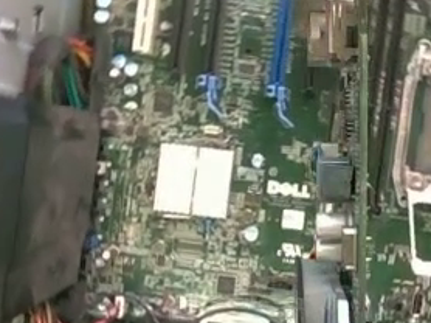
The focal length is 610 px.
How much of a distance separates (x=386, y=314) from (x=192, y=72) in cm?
19.0

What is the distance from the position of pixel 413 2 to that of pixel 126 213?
21.8 cm

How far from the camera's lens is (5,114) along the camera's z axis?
0.26 meters

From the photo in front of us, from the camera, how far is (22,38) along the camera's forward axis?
0.31 meters

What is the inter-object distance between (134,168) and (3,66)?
110 millimetres

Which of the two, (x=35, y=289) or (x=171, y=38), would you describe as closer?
(x=35, y=289)

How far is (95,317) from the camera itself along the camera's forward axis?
0.39m

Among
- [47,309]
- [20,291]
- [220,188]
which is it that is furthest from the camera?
[220,188]

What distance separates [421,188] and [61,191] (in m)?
0.20

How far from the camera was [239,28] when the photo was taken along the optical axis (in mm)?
373

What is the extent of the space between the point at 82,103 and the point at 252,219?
12.0 centimetres

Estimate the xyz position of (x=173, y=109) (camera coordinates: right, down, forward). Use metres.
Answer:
(-0.025, -0.031, 0.378)

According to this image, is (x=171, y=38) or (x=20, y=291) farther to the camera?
(x=171, y=38)

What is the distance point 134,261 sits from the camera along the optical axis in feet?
1.26

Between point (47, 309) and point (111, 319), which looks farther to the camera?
point (111, 319)

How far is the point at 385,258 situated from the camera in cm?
36.7

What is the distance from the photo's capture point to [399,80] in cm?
36.3

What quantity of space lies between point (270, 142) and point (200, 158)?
0.143ft

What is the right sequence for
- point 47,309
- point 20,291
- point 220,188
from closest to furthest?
point 20,291
point 47,309
point 220,188

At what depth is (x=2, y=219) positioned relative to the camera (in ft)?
0.87

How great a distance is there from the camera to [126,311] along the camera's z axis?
383 millimetres

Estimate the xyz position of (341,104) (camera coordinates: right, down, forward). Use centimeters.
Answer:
(7.6, -3.4, 36.0)

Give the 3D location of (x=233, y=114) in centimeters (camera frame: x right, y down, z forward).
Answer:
(1.2, -2.9, 37.4)
